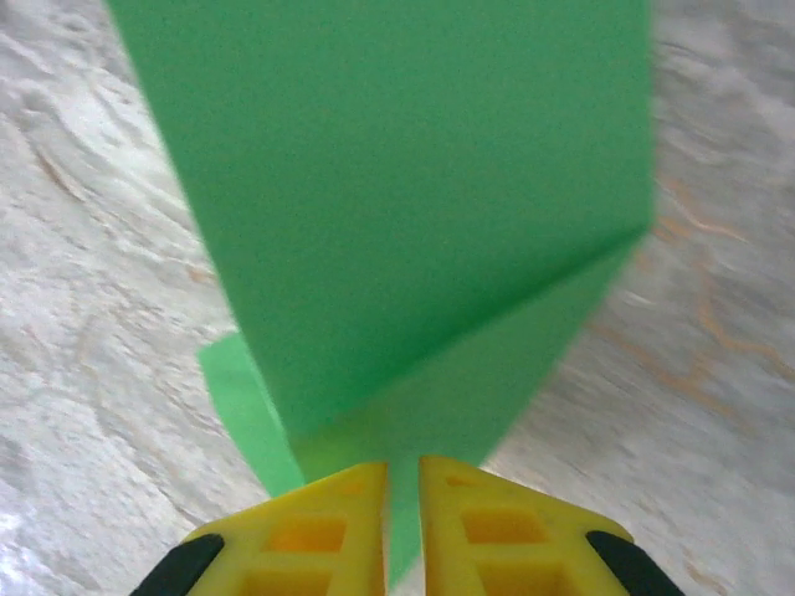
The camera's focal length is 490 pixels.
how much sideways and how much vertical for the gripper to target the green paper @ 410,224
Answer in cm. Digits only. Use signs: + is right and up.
(+0.1, +4.7)
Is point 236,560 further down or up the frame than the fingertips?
down
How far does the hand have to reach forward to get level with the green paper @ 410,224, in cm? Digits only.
1.3
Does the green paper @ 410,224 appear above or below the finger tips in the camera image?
above
